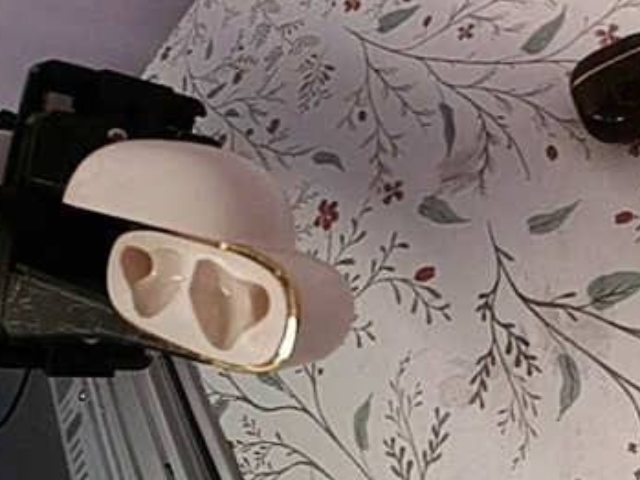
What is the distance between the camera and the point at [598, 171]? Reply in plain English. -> Somewhere near 0.26 meters.
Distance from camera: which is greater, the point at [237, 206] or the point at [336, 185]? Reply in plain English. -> Probably the point at [336, 185].
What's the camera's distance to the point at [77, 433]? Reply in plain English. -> Maybe 0.47 meters.
